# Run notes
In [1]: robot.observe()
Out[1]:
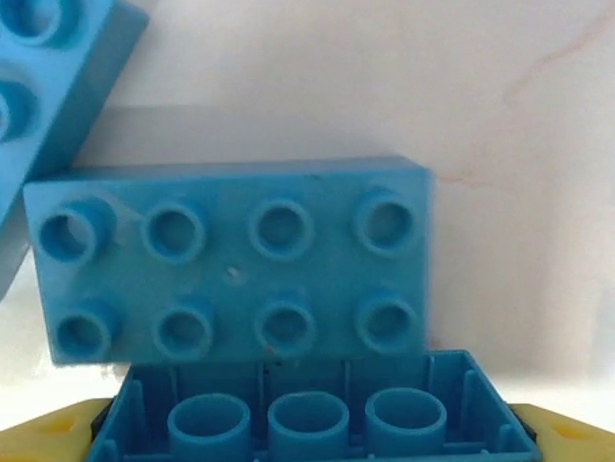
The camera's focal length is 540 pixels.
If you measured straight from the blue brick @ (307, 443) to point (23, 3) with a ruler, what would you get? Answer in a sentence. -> The distance of the blue brick @ (307, 443) from point (23, 3) is about 7.4 cm.
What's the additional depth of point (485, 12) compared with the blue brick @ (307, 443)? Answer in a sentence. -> Relative to the blue brick @ (307, 443), point (485, 12) is further back by 2.1 cm.
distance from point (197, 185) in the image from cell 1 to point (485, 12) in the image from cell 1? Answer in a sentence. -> The segment joining point (197, 185) in the image from cell 1 and point (485, 12) in the image from cell 1 has a length of 5.9 cm.
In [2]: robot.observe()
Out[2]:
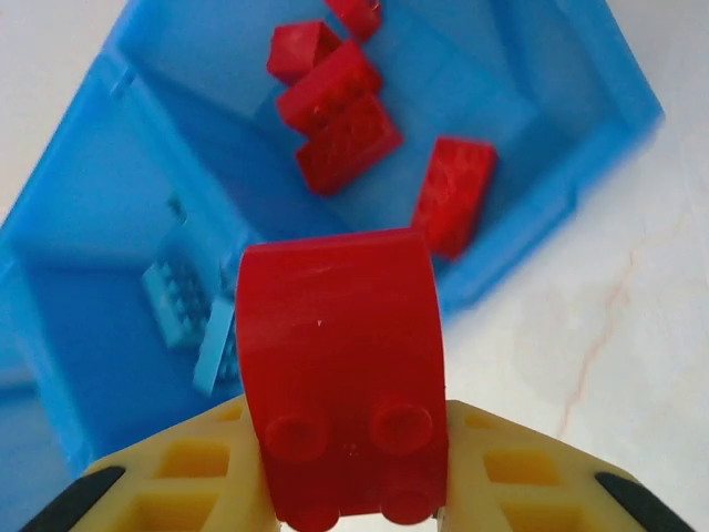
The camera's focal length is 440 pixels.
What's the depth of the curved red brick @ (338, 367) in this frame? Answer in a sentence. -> The image puts the curved red brick @ (338, 367) at a depth of 6.5 cm.
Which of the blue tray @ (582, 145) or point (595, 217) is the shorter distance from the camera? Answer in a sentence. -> Between the blue tray @ (582, 145) and point (595, 217), the one that comes first in depth is the blue tray @ (582, 145).
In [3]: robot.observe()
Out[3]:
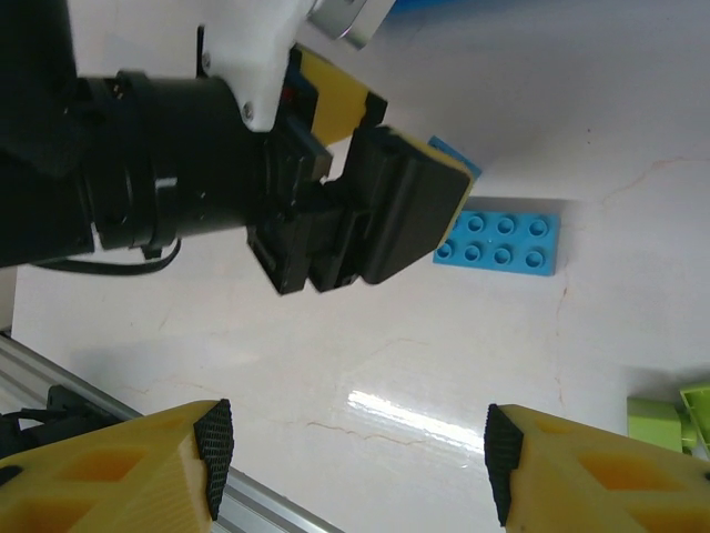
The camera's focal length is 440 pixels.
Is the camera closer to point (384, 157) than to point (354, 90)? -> yes
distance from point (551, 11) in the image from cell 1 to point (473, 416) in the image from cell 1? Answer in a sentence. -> The segment joining point (551, 11) in the image from cell 1 and point (473, 416) in the image from cell 1 has a length of 7.2 cm.
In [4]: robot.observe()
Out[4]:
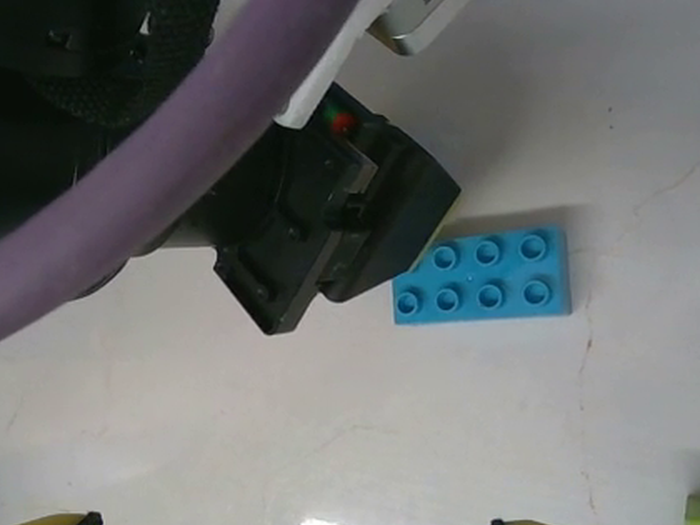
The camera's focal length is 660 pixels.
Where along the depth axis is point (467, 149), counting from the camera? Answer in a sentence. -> Seen from the camera, point (467, 149) lies at a depth of 27.6 cm.
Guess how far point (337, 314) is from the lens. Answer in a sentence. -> In camera coordinates, point (337, 314) has a depth of 29.5 cm.
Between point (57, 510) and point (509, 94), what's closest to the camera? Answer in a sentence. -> Between point (509, 94) and point (57, 510), the nearer to the camera turns out to be point (509, 94).
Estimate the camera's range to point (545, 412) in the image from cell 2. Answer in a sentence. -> Point (545, 412) in the image from cell 2 sits 22.4 cm from the camera.
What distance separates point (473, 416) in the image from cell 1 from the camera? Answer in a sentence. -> Measured from the camera, point (473, 416) in the image from cell 1 is 8.8 cm away.
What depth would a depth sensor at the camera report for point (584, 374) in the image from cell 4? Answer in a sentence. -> The image puts point (584, 374) in the image from cell 4 at a depth of 24.6 cm.
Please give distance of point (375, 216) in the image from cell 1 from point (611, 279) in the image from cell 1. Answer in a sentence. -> A string stretched from point (375, 216) in the image from cell 1 to point (611, 279) in the image from cell 1 would measure 5.8 cm.
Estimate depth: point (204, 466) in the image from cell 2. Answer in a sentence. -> The depth of point (204, 466) in the image from cell 2 is 6.5 cm.
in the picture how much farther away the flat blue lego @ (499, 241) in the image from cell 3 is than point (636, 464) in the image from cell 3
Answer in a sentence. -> From the camera, the flat blue lego @ (499, 241) in the image from cell 3 is more distant than point (636, 464) in the image from cell 3 by 16.6 cm.
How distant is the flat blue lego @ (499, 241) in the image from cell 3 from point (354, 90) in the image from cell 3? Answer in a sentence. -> Between point (354, 90) in the image from cell 3 and the flat blue lego @ (499, 241) in the image from cell 3, the distance is 11.0 cm.
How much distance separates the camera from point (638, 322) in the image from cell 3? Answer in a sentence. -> The camera is separated from point (638, 322) in the image from cell 3 by 21.6 cm.
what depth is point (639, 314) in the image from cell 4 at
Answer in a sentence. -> The distance from the camera to point (639, 314) in the image from cell 4 is 24.0 cm.
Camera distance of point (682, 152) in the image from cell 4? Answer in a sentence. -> The image puts point (682, 152) in the image from cell 4 at a depth of 24.0 cm.
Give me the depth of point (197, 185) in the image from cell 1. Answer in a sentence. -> The range from the camera to point (197, 185) in the image from cell 1 is 8.1 cm.
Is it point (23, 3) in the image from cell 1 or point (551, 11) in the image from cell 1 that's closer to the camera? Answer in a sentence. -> Looking at point (23, 3) in the image from cell 1 and point (551, 11) in the image from cell 1, the camera sits closer to point (23, 3) in the image from cell 1.
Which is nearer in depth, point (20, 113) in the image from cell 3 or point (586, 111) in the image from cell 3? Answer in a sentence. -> For point (20, 113) in the image from cell 3 versus point (586, 111) in the image from cell 3, closer to the camera is point (20, 113) in the image from cell 3.
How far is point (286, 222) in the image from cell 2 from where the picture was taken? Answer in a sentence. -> The depth at point (286, 222) in the image from cell 2 is 21.9 cm.
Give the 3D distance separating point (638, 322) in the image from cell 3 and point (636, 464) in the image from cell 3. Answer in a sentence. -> The 3D distance between point (638, 322) in the image from cell 3 and point (636, 464) in the image from cell 3 comes to 17.7 cm.
